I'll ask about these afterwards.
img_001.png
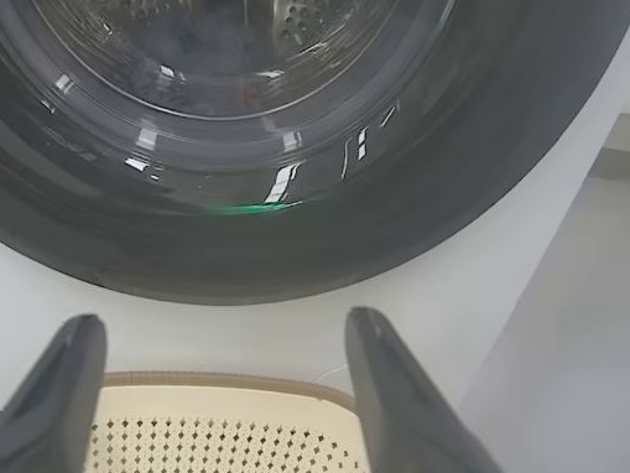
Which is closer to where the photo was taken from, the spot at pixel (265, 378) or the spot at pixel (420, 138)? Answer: The spot at pixel (420, 138).
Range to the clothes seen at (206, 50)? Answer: Maybe 39.7 centimeters.
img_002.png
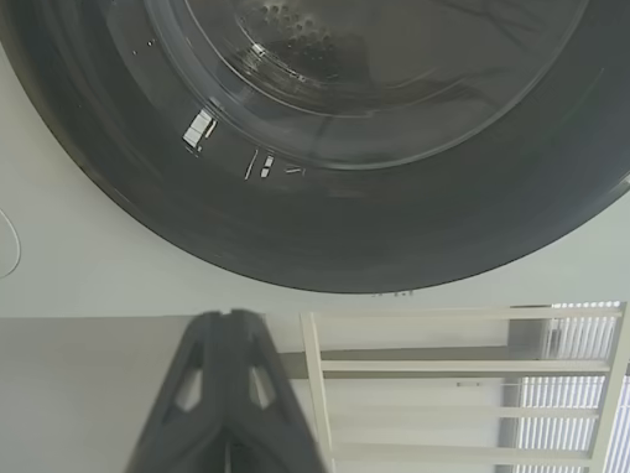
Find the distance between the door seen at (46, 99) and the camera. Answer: The door seen at (46, 99) sits about 39.0 centimeters away.
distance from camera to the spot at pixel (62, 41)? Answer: Approximately 37.1 centimeters.
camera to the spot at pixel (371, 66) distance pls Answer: About 43.9 centimeters from the camera.
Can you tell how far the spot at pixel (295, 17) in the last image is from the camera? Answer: The spot at pixel (295, 17) in the last image sits about 43.0 centimeters away.
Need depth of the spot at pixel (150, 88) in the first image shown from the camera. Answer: Looks like 39.8 centimeters.
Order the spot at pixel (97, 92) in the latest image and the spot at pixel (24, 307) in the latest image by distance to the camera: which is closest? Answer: Going with the spot at pixel (97, 92) in the latest image.
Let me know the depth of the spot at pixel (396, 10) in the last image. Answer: Roughly 42.3 centimeters from the viewpoint.
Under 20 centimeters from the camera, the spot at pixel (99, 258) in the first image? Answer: Nope
